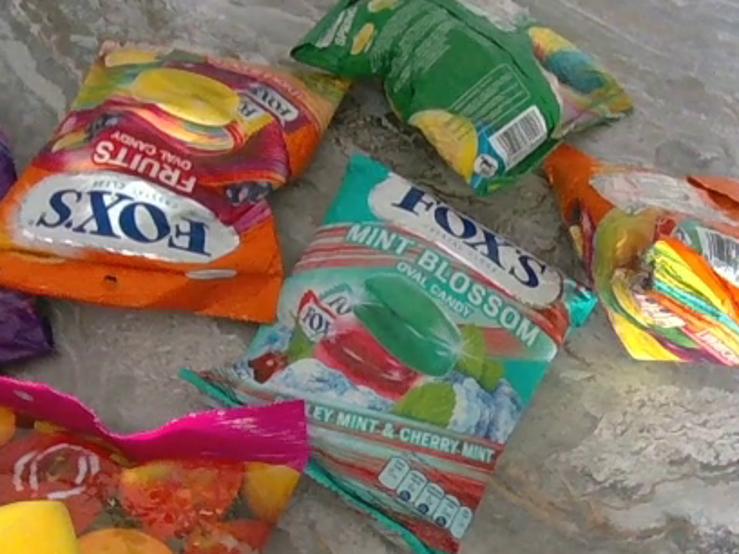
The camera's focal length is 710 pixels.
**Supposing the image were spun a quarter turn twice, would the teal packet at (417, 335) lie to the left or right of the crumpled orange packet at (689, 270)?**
Right

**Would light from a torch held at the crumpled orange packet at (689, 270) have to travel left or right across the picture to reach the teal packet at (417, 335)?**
Left

